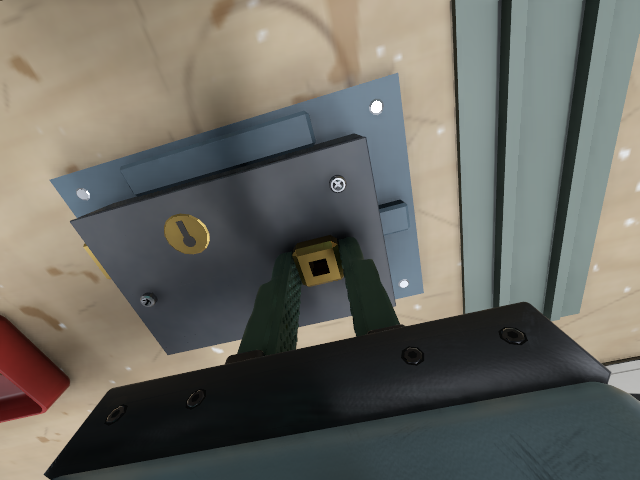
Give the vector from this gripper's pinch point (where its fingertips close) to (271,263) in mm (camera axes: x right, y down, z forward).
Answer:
(-29, 3, 4)

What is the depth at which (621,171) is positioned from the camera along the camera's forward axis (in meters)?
0.180

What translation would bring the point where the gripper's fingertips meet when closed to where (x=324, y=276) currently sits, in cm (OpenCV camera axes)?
(0.3, 0.9, -0.8)

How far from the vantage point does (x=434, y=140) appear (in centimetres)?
16.9

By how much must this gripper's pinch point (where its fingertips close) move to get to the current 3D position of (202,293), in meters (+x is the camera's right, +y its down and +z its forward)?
(-0.076, 0.023, 0.012)

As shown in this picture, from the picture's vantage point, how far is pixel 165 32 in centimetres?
14.2

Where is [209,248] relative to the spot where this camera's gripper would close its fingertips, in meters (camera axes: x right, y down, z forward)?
(-0.065, -0.007, -0.001)

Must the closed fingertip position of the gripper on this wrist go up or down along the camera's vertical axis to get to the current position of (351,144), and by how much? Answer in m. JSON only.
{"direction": "up", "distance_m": 0.059}

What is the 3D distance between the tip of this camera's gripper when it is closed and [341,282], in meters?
0.023

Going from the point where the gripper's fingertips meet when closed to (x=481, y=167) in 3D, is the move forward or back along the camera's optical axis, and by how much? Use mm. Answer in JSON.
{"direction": "forward", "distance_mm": 20}

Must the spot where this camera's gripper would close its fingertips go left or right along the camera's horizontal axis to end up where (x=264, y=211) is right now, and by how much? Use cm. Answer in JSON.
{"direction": "left", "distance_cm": 3.1}

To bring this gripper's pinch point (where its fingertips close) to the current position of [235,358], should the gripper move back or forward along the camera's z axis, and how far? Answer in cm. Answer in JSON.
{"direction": "back", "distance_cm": 7.2}

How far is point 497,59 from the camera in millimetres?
147

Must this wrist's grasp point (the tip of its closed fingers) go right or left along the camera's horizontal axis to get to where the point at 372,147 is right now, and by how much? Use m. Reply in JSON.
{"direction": "right", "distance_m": 0.034}

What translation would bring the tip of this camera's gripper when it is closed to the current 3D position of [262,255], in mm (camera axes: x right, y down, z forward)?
(-34, -2, 1)

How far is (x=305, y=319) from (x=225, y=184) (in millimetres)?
101

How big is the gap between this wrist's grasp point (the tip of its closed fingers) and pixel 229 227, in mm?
55

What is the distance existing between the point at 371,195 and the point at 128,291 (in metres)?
0.163

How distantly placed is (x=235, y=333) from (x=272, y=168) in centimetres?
11.9

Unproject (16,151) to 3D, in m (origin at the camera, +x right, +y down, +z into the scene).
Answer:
(-0.198, -0.058, 0.167)
